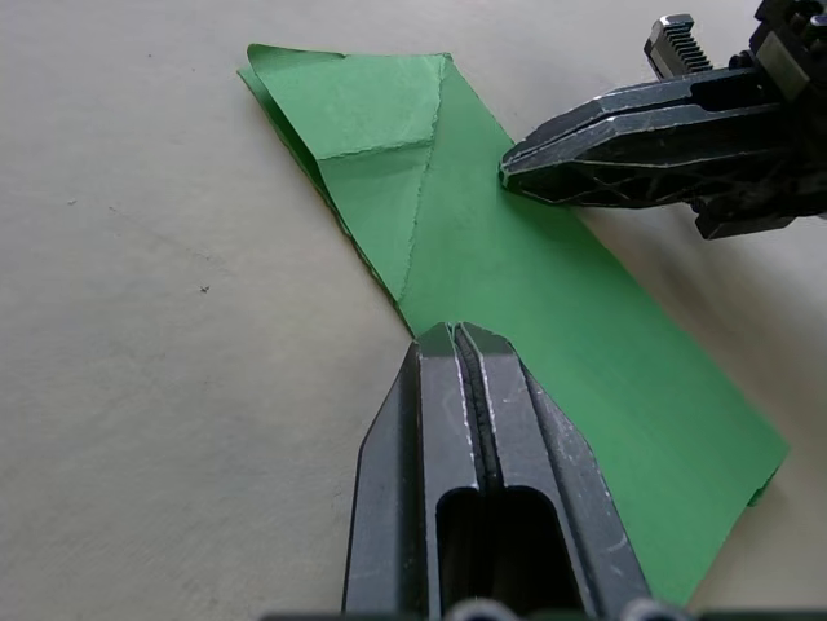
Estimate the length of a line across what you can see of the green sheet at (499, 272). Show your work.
True size ≈ 15.5 cm
Edges: (307, 51), (727, 535)
Size in pixels = √((727 − 307)² + (535 − 51)²) = 641 px
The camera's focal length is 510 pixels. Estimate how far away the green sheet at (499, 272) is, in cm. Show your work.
Distance from the camera = focal length × true size / size in pixels = 510 × 15.5 / 641 = 12.3 cm
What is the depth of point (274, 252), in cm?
11.0
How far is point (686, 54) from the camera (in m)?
0.166
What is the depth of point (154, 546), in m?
0.077
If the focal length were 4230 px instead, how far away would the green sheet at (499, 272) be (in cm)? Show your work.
Distance from the camera = focal length × true size / size in pixels = 4230 × 15.5 / 641 = 102.3 cm
